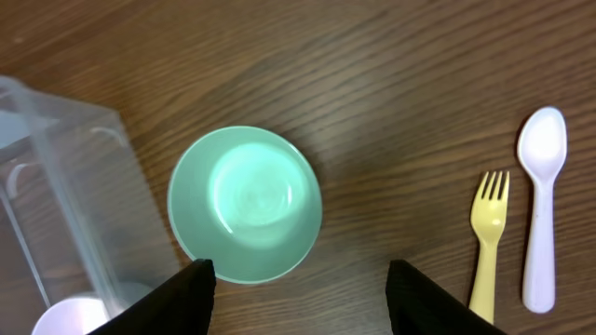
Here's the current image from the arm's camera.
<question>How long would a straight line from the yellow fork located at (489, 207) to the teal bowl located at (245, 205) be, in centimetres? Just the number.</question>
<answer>20.3</answer>
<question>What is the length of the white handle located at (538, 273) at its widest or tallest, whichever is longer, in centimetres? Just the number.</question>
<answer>10.0</answer>
